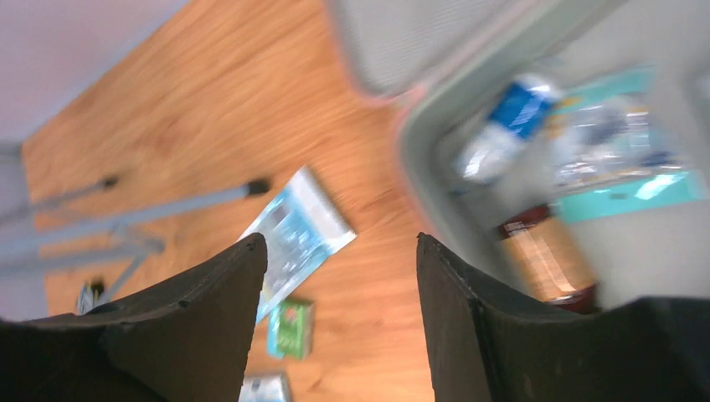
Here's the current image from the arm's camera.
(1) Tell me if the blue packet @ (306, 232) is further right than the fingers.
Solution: no
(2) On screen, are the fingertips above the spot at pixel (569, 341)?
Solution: yes
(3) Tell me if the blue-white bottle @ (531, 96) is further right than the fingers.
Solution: yes
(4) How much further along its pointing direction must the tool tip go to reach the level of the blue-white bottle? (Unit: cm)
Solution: about 12.8 cm
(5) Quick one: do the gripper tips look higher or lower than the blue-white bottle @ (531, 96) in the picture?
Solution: lower
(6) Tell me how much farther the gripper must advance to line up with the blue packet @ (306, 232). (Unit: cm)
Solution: about 13.1 cm
